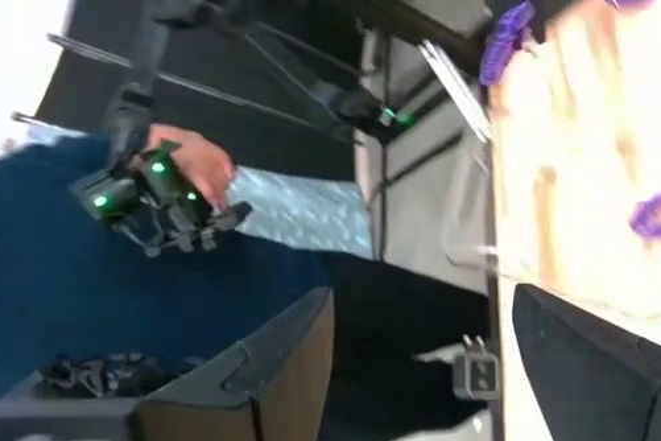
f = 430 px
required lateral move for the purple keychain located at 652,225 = right
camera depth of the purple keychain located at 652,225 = 380 mm
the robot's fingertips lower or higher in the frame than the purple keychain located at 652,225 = lower
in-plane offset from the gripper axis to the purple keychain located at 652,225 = right: 222 mm and down: 69 mm
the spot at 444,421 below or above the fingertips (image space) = below
